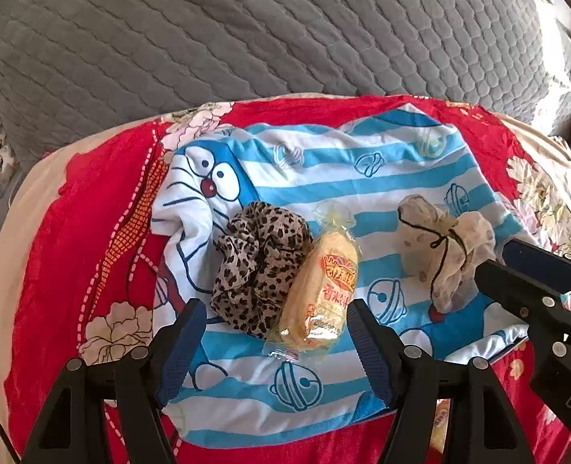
Looking through the camera, the cream dotted scrunchie at pixel [443, 251] is about 6 inches away.
Along the camera's viewing axis, the leopard-print scrunchie at pixel [263, 271] is 7 inches out.
Between the blue-striped cartoon cloth at pixel [323, 175] and the grey quilted cover at pixel [283, 35], the one closer to the camera is the blue-striped cartoon cloth.
From the viewpoint, pixel [384, 303] is farther than pixel [362, 323] by approximately 3 inches.
From where the picture was taken, the wrapped yellow snack at pixel [323, 295] is about 6 inches away.
Of pixel [196, 34] and pixel [128, 242], nearest the camera position is pixel [128, 242].
Pixel [433, 188] lies at roughly 9 inches from the camera.
The Euclidean distance from the cream dotted scrunchie at pixel [443, 251] to the wrapped yellow snack at pixel [323, 295] measures 4 inches.
